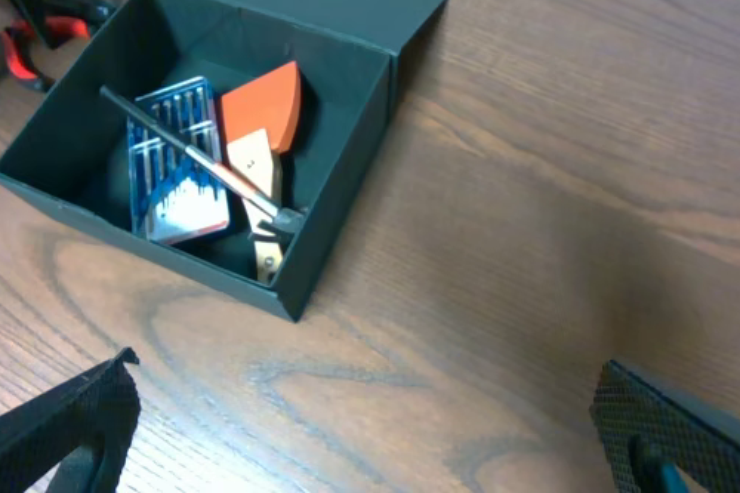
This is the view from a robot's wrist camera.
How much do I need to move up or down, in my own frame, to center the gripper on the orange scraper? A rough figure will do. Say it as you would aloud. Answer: up by two millimetres
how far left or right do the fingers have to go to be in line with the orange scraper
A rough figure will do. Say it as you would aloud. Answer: left by seventy-six millimetres
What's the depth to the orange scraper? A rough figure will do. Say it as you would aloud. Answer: three hundred sixty-two millimetres
